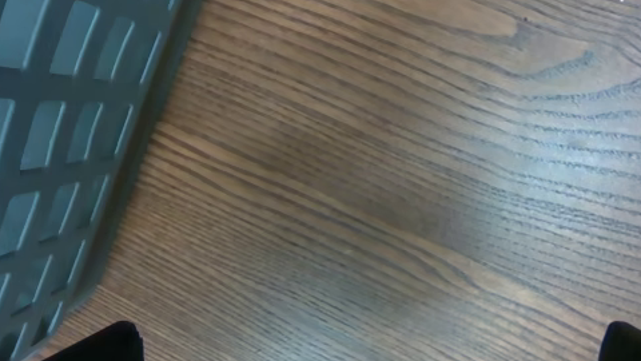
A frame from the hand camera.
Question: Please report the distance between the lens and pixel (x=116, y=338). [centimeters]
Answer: Maybe 9 centimeters.

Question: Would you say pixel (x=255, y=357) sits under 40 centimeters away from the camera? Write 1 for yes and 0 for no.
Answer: 1

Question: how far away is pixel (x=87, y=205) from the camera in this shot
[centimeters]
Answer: It's about 23 centimeters away.

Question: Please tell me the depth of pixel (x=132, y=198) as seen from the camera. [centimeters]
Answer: I'd say 27 centimeters.

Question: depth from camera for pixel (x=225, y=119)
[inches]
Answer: 10 inches, roughly.

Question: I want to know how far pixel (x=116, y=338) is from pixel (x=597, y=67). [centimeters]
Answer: About 23 centimeters, straight-line.

